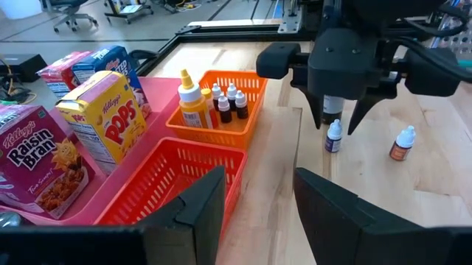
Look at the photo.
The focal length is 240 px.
Query: how much do we shift the wrist sideways to center the fingers on the pink tray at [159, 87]
Use inches.
Result: left by 5.7 inches
Query: Which way is the orange basket at [231, 135], left or right of the gripper jaws?
Result: left
Query: remaining TCP advance to the orange basket at [231, 135]? Use inches.
Result: 6.9 inches
Query: What's the approach-axis offset to the pink tray from the fingertips? Use inches.
Result: 12.3 inches
